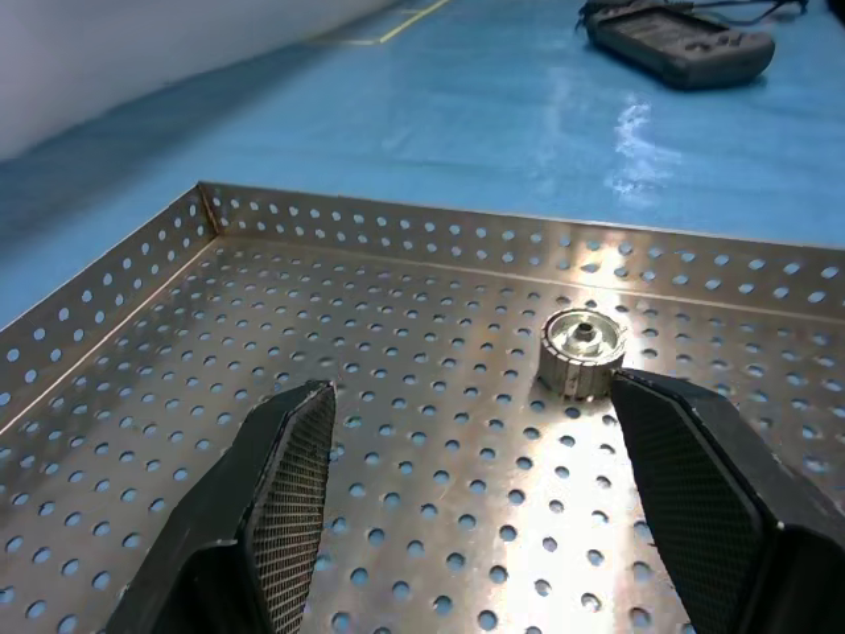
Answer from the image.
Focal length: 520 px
Operator: Let's figure out how wide the roller at (581, 352) is. In centimeters, please. Format: JSON
Robot: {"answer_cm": 3}
Operator: depth from camera for the roller at (581, 352)
In centimeters, please. Format: JSON
Robot: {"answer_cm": 21}
